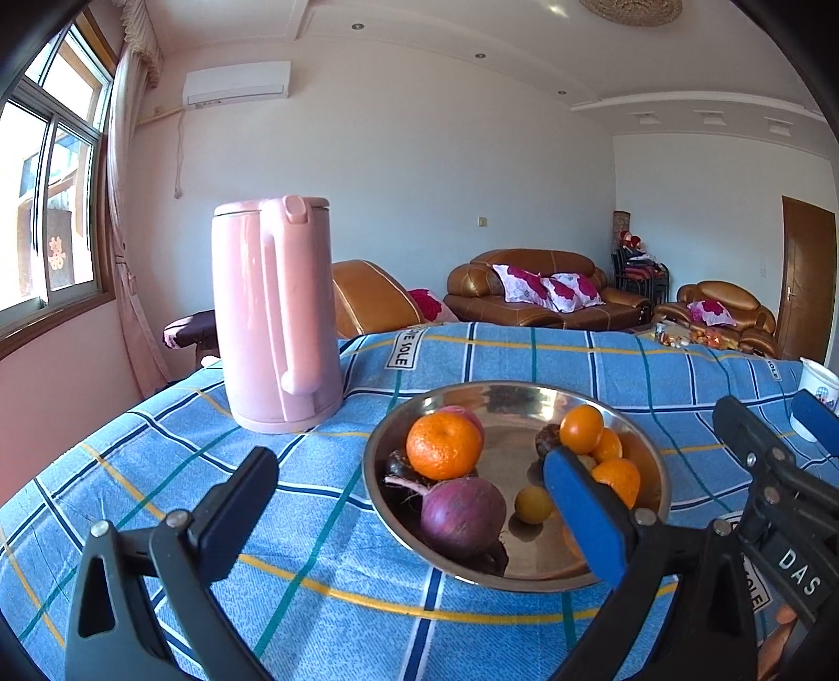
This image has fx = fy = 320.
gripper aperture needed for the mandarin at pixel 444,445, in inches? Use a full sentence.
To fit around the mandarin at pixel 444,445, the fingers should spread 1.9 inches.
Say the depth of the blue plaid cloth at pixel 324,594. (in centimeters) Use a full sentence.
The camera sees the blue plaid cloth at pixel 324,594 at a depth of 14.4 centimeters.
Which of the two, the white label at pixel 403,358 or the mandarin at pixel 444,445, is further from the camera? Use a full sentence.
Out of the white label at pixel 403,358 and the mandarin at pixel 444,445, the one further from the camera is the white label.
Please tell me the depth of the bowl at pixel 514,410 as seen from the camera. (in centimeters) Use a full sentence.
The z-distance from the camera to the bowl at pixel 514,410 is 31.8 centimeters.
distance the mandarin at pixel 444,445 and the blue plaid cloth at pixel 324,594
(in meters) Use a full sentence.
Measured point to point, the mandarin at pixel 444,445 and the blue plaid cloth at pixel 324,594 are 0.119 meters apart.
